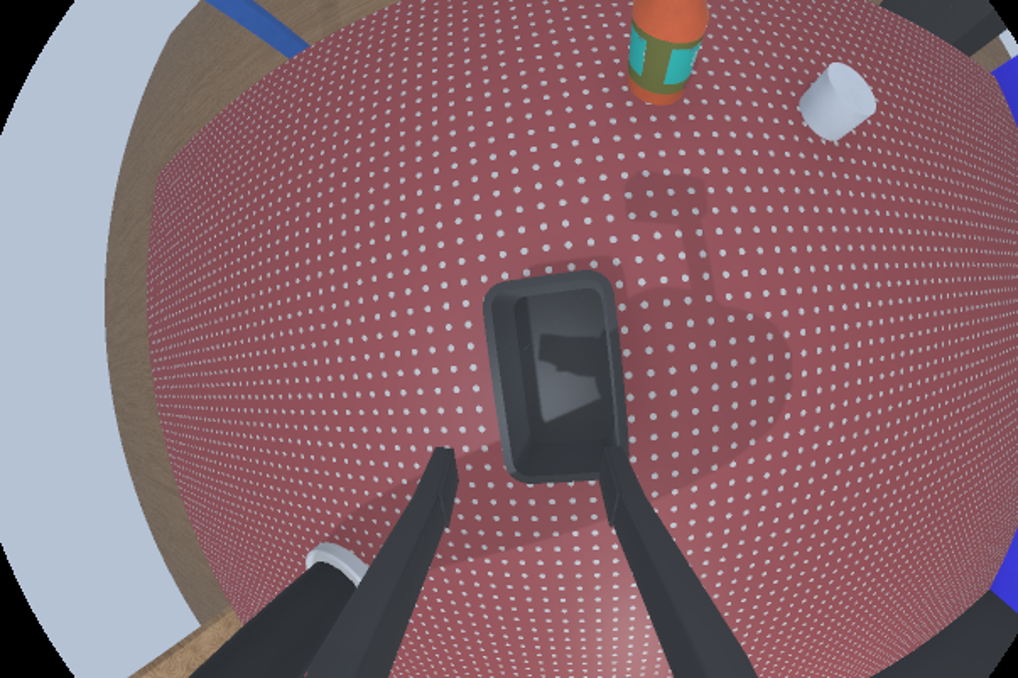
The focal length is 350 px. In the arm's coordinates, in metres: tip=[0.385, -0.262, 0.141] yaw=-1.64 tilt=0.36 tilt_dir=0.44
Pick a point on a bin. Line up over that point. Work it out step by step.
Bin: pixel (556, 375)
Going straight down, the gripper lands at: (559, 396)
Gap right in the picture ~ -0.002 m
Gap up in the picture ~ 0.014 m
Picture right, in the arm's axes = (cos(yaw), sin(yaw)) = (cos(-1.64), sin(-1.64)) = (-0.069, -0.998)
Picture up, in the arm's axes = (-sin(yaw), cos(yaw)) = (0.998, -0.069)
Move = gap right * picture right + gap up * picture up = -0.002 * (-0.069, -0.998) + 0.014 * (0.998, -0.069) = (0.014, 0.001) m
Goal = tip + move = (0.385, -0.262) + (0.014, 0.001) = (0.399, -0.261) m
Distance to move = sqrt(0.014**2 + 0.001**2) = 0.014 m
Lined up before moving (within 0.02 m)? 0.014 < 0.02, so yes
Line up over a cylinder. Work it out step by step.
Cylinder: pixel (836, 102)
Going straight down, the gripper lands at: (559, 396)
Gap right in the picture ~ 0.208 m
Gap up in the picture ~ 0.208 m
Picture right, in the arm's axes = (cos(yaw), sin(yaw)) = (cos(-1.64), sin(-1.64)) = (-0.069, -0.998)
Picture up, in the arm's axes = (-sin(yaw), cos(yaw)) = (0.998, -0.069)
Move = gap right * picture right + gap up * picture up = 0.208 * (-0.069, -0.998) + 0.208 * (0.998, -0.069) = (0.193, -0.222) m
Goal = tip + move = (0.385, -0.262) + (0.193, -0.222) = (0.578, -0.484) m
Distance to move = sqrt(0.193**2 + (-0.222)**2) = 0.294 m
Lined up before moving (within 0.02 m)? 0.294 >= 0.02, so no
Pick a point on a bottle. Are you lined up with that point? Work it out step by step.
Bottle: pixel (667, 24)
Going straight down, the gripper lands at: (559, 396)
Gap right in the picture ~ 0.071 m
Gap up in the picture ~ 0.209 m
Picture right, in the arm's axes = (cos(yaw), sin(yaw)) = (cos(-1.64), sin(-1.64)) = (-0.069, -0.998)
Picture up, in the arm's axes = (-sin(yaw), cos(yaw)) = (0.998, -0.069)
Move = gap right * picture right + gap up * picture up = 0.071 * (-0.069, -0.998) + 0.209 * (0.998, -0.069) = (0.204, -0.085) m
Goal = tip + move = (0.385, -0.262) + (0.204, -0.085) = (0.589, -0.347) m
Distance to move = sqrt(0.204**2 + (-0.085)**2) = 0.221 m
Lined up (within 0.02 m)? 0.221 >= 0.02, so no
